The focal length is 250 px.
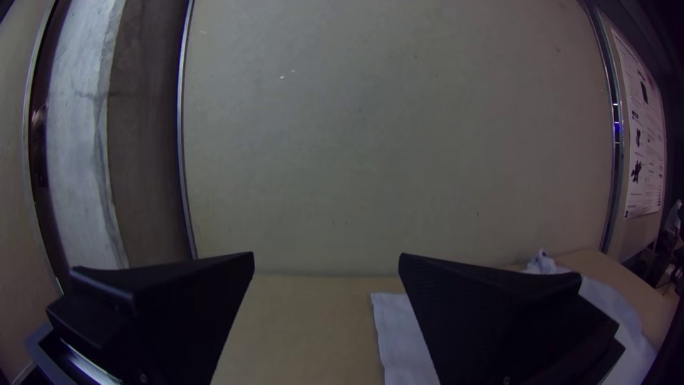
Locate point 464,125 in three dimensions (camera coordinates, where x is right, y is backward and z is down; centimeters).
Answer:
(31.9, -49.1, -16.4)

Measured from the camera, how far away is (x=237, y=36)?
1.557 feet

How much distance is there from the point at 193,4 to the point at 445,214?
87.5cm

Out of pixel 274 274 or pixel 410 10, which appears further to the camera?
pixel 274 274

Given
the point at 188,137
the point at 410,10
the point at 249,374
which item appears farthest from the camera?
the point at 188,137

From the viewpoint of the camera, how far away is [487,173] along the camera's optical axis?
50.8cm

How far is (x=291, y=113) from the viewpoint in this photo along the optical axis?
516mm

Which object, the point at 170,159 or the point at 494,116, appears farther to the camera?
the point at 170,159

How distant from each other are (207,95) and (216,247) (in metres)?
0.392

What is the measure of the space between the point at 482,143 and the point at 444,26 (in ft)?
0.992

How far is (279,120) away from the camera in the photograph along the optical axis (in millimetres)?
521

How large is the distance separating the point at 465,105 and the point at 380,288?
463 millimetres

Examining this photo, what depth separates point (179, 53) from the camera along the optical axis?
0.488 meters

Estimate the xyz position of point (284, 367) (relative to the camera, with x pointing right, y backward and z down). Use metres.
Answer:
(-0.062, -0.299, 0.257)

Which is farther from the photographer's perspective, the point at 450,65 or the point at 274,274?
the point at 274,274

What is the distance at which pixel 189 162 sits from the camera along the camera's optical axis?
554 millimetres

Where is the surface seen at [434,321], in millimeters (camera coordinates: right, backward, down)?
(38, -73, 44)

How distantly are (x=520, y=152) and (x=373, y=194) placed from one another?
16.40 inches

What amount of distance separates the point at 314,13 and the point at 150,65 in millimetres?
416

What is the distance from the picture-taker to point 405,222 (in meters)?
0.552

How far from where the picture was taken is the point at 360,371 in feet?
0.954

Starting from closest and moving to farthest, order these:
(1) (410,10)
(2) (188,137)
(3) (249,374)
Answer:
1. (3) (249,374)
2. (1) (410,10)
3. (2) (188,137)

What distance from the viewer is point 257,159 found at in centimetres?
54.3
